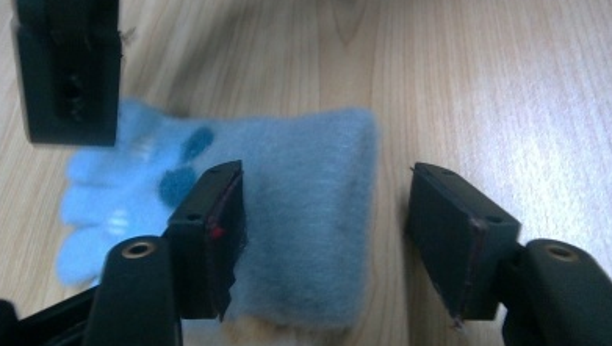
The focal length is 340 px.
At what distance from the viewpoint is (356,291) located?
4.01 inches

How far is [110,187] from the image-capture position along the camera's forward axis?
0.130 metres

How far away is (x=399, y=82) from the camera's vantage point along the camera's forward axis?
13.3 centimetres

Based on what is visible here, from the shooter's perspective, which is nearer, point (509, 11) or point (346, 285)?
point (346, 285)

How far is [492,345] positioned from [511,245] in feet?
0.127

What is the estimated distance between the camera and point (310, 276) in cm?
10.0

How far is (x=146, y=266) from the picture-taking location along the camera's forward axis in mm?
59

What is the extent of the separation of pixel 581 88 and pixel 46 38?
0.511 feet

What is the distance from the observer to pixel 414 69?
5.23 inches

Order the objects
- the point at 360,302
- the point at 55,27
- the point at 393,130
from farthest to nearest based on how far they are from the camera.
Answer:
1. the point at 393,130
2. the point at 360,302
3. the point at 55,27

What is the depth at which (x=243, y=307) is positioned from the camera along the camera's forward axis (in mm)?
108

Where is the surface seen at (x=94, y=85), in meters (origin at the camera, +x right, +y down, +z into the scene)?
(-0.060, -0.025, 0.094)

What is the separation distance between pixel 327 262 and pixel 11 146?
206 mm

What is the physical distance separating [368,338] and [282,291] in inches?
1.13

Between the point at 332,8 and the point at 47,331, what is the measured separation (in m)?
0.157

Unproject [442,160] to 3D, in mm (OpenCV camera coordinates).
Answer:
(46, -4, 115)

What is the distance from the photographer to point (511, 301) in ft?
0.222

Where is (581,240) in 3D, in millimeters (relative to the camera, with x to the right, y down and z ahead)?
(76, 19, 95)

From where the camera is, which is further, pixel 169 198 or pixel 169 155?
pixel 169 155

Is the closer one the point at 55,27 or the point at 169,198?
the point at 55,27

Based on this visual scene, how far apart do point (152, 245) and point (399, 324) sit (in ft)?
0.239

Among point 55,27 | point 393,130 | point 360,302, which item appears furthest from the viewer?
point 393,130

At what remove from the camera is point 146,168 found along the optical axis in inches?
5.04
